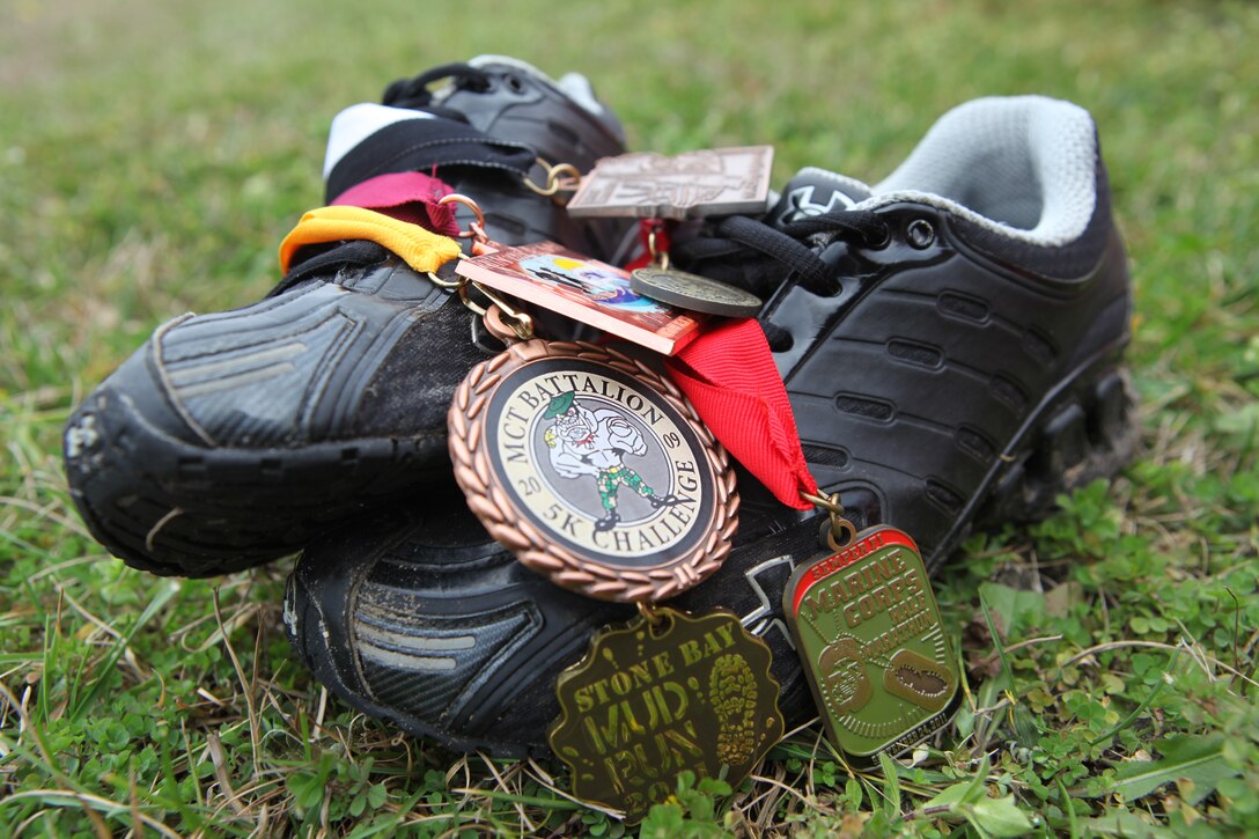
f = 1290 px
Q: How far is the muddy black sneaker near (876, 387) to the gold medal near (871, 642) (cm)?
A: 6.5 cm
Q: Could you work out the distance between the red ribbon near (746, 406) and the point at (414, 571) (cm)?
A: 8.7 cm
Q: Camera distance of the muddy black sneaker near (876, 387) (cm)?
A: 32.7 cm
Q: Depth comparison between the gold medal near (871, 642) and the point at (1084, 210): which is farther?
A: the point at (1084, 210)
